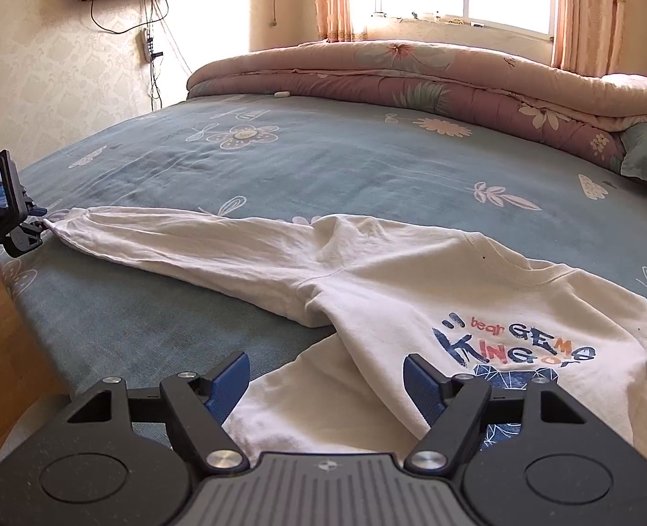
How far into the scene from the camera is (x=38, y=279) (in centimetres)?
35.2

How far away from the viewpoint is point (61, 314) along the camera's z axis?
0.988 ft

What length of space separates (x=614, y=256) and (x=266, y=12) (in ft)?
8.944

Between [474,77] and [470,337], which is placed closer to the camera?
[470,337]

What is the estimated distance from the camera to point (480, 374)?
0.229 meters

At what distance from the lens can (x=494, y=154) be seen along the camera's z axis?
646 millimetres

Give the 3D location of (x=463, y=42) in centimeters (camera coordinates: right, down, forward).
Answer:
(98.1, -158.2, 195.5)

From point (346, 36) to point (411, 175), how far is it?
2293 mm

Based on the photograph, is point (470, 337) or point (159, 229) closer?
point (470, 337)

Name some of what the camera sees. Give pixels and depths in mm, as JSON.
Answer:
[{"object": "blue-green bedsheet", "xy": [340, 155], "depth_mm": 600}]

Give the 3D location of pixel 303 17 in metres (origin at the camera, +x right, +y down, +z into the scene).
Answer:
(-0.171, -2.056, 2.365)

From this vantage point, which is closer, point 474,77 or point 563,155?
point 563,155

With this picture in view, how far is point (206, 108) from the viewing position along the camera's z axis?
3.387 feet

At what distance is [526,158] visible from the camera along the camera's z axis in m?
0.646

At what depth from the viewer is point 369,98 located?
983mm

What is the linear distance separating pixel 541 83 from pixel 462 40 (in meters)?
1.703

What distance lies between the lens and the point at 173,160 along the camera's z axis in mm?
629

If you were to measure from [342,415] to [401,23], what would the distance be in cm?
274.4
